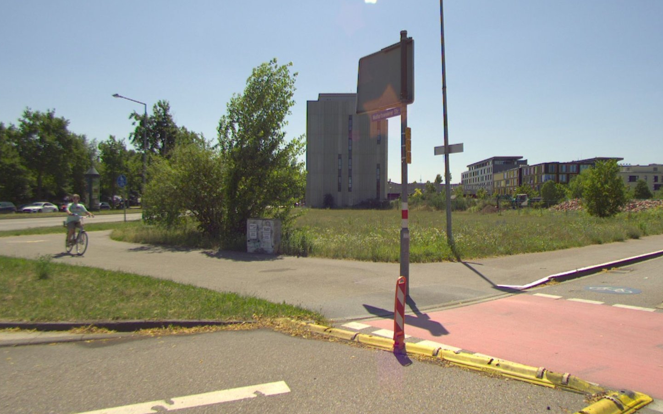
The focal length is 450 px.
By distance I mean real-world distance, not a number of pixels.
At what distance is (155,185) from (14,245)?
203 inches

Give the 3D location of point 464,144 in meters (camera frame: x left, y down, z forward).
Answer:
(-3.91, -1.75, 13.14)

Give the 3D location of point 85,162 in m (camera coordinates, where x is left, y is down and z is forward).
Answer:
(34.66, -6.09, 66.10)

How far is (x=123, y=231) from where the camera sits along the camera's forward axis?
19280 mm

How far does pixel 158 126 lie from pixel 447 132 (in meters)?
34.2

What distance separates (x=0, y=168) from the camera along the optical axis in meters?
56.4

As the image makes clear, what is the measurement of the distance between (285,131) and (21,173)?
198ft

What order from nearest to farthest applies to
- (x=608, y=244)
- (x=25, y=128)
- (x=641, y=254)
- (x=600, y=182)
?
(x=641, y=254)
(x=608, y=244)
(x=600, y=182)
(x=25, y=128)

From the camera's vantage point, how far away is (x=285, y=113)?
16.0m

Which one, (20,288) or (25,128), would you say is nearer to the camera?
(20,288)

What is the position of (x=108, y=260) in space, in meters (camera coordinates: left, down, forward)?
(5.91, 1.38, 12.44)

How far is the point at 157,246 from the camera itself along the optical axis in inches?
609

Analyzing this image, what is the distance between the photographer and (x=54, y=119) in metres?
65.0

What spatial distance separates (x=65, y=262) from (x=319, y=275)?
21.1 ft

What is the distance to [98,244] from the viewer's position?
16.6 meters

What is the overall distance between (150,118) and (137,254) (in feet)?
105

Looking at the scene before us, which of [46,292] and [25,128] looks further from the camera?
[25,128]

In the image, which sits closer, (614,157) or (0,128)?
(614,157)

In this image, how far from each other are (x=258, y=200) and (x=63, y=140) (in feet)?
190

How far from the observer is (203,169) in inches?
664

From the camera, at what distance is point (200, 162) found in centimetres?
1691

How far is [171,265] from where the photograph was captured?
448 inches

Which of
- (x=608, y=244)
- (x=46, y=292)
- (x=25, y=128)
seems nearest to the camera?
(x=46, y=292)
